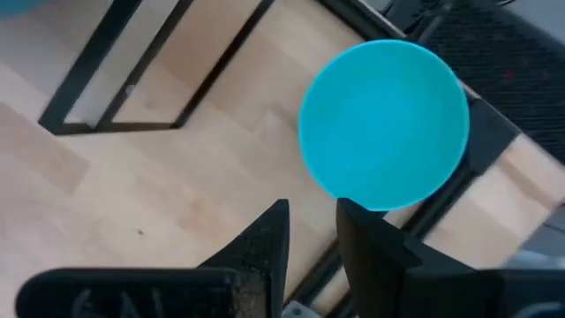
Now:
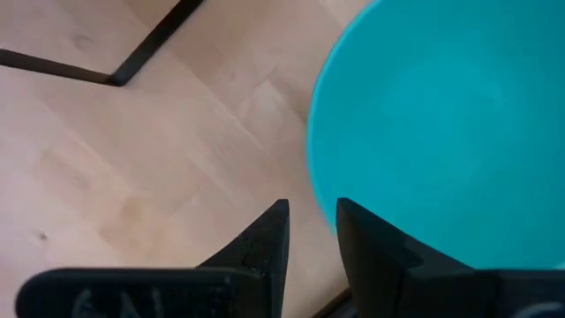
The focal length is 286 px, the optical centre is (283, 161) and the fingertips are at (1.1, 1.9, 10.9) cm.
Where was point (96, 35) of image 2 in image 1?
[160, 99]
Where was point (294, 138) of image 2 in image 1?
[293, 143]
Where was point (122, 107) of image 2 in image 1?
[182, 142]
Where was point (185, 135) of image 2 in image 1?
[225, 153]
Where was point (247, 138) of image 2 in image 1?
[264, 148]
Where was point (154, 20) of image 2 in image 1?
[197, 84]
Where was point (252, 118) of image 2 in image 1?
[265, 135]
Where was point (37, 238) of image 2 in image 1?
[137, 234]
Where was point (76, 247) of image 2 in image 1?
[163, 236]
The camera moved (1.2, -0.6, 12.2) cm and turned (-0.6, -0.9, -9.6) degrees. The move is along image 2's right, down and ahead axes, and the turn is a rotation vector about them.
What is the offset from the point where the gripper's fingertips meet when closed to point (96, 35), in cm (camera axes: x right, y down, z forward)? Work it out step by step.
Match in image 1: (160, 99)
Lens distortion: small
Without the rotation = (160, 99) rotated by (0.6, 0.9, 9.6) degrees = (177, 77)
Parallax in x = 177 - 96 = 81 px
Pixels from centre = 177 - 283 = -106 px
Depth = (focal length * move right - pixels from centre * move ahead) / parallax = (286 * 1.2 - (-106) * 12.2) / 81 = (343.2 - (-1293.2)) / 81 = 1636.4 / 81 = 20.2 cm
Right of the camera ~ -13.4 cm
Down from the camera ~ -9.0 cm
Offset = (right, down, depth) - fingertips = (-13.4, -9.0, 20.2) - (1.1, 1.9, 10.9) = (-14.5, -10.9, 9.3) cm
Would the fingertips close on that exact spot? no
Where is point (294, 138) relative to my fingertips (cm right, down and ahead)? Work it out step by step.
Match in image 1: (293, 143)
Lens distortion: small
Without the rotation = (293, 143) rotated by (0.6, 0.9, 9.6) degrees = (301, 142)
Parallax in x = 301 - 294 = 7 px, too small to triangulate
Depth by eye ~ 20.6 cm
Right of the camera = (x - centre x) * depth / focal length = (294 - 283) * 20.6 / 286 = 0.8 cm
Down from the camera = (y - centre y) * depth / focal length = (138 - 161) * 20.6 / 286 = -1.7 cm
Offset = (right, down, depth) - fingertips = (0.8, -1.7, 20.6) - (1.1, 1.9, 10.9) = (-0.3, -3.6, 9.7) cm
Would the fingertips close on that exact spot? no
